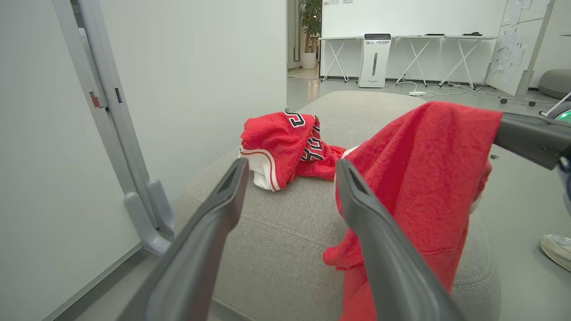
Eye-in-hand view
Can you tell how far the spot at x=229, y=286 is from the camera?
0.381 m
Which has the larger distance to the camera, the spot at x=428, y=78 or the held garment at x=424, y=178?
The spot at x=428, y=78
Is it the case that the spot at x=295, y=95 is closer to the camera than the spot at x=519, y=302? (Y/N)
N
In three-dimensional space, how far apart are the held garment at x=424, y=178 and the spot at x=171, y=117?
0.673 m
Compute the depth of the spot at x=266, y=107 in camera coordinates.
1.162 m
